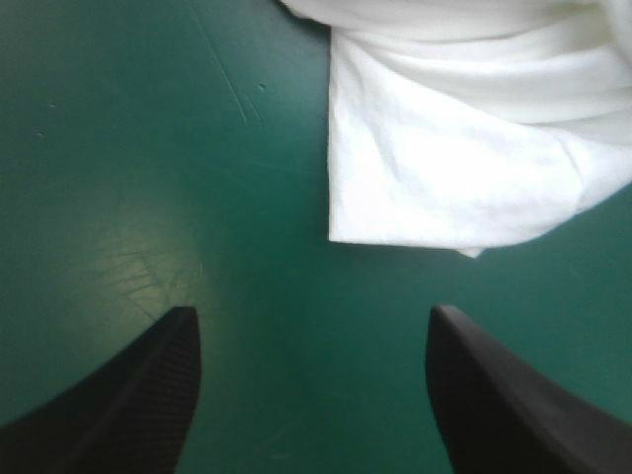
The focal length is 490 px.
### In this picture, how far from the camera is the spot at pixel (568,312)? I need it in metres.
0.211 m

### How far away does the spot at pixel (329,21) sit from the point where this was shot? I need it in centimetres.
18.9 cm

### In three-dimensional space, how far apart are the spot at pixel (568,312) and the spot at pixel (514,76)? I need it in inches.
4.1 in

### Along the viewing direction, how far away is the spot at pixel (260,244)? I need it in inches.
8.3 in

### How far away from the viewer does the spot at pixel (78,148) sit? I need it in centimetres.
20.6 cm

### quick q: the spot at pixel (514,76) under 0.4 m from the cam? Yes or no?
yes

